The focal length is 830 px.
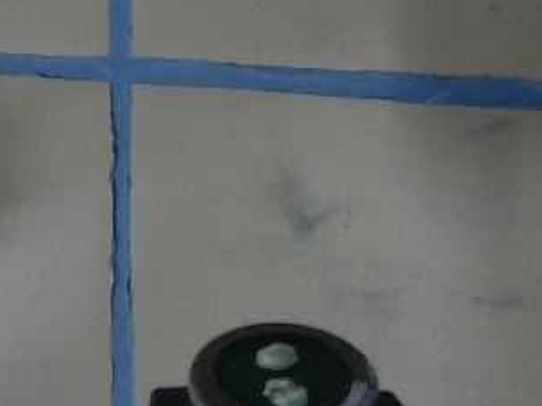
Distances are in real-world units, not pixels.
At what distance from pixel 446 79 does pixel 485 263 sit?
6.8cm

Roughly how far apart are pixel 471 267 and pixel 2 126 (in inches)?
7.99

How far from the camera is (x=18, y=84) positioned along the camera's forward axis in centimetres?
34.7

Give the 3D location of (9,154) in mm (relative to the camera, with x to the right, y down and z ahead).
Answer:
(-114, -21, 356)

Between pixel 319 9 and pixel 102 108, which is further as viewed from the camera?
pixel 102 108

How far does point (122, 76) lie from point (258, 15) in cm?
6.3

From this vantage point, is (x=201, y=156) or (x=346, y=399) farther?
(x=201, y=156)

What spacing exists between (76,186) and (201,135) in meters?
0.063

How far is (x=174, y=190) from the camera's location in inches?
13.24

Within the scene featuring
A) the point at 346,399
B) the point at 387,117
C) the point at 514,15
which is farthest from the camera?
the point at 387,117

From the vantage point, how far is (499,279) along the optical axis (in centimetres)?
30.7

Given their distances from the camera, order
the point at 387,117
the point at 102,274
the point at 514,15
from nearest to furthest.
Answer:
1. the point at 514,15
2. the point at 387,117
3. the point at 102,274

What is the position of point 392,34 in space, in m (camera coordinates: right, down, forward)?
(0.044, -0.060, 0.297)

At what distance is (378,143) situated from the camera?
1.009 ft

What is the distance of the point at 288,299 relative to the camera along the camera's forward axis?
333 millimetres

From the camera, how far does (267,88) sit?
1.033ft

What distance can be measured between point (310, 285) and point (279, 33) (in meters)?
0.099

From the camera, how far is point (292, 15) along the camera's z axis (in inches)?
12.02

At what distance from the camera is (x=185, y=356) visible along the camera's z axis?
353mm

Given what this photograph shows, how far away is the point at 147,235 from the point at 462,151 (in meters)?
0.132

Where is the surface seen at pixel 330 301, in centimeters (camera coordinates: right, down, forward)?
(2.3, 3.8, 32.8)

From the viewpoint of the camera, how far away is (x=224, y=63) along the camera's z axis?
0.318 meters

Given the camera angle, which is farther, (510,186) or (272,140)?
(272,140)
